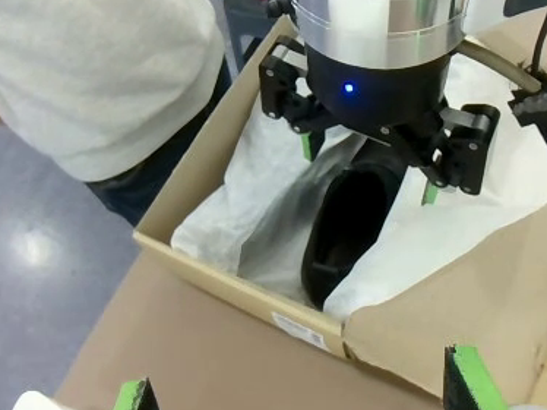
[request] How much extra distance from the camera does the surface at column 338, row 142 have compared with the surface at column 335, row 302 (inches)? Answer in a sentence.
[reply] That's about 4.6 inches.
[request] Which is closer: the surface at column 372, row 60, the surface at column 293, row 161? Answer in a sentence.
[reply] The surface at column 372, row 60 sits closer.
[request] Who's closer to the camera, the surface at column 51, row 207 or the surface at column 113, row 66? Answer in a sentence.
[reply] The nearer one is the surface at column 113, row 66.
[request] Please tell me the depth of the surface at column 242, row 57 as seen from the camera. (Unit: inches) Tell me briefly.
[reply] Estimated at 65.5 inches.
